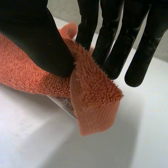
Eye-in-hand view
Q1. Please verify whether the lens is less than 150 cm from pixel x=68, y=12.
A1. yes

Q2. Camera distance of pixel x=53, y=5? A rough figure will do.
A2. It's 71 cm away.

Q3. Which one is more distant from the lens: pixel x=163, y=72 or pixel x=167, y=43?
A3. It's pixel x=167, y=43.

